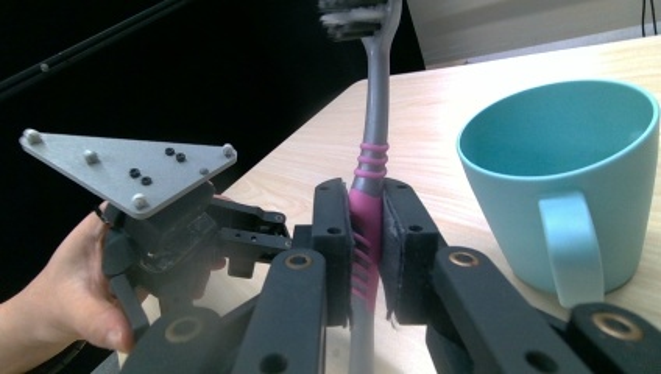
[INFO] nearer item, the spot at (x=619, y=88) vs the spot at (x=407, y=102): the spot at (x=619, y=88)
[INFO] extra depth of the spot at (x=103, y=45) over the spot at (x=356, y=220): 0.963 meters
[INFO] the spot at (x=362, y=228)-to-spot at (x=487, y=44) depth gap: 1.424 meters
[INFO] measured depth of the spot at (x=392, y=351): 0.224 meters
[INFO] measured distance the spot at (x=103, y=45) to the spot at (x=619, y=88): 1.299 meters
